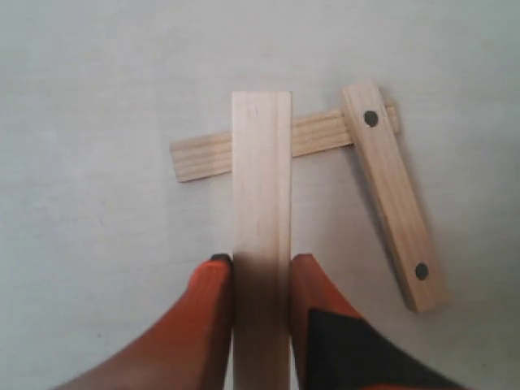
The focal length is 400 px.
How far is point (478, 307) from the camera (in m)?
0.19
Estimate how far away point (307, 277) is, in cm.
9.9
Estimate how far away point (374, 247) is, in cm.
18.7
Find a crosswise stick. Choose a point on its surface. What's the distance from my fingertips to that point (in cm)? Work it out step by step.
Where the fingertips would meet: at (264, 283), depth ~ 12.0 cm
Crosswise stick: at (261, 113), depth ~ 10.5 cm
Ahead = object depth - fingertip depth = 10.5 - 12.0 = -1.5 cm
Right of the fingertips ~ -0.1 cm
Down from the fingertips ~ -4.9 cm
Distance = sqrt(ahead**2 + right**2 + down**2) = sqrt((-1.5)**2 + (-0.1)**2 + (-4.9)**2) = 5.1 cm
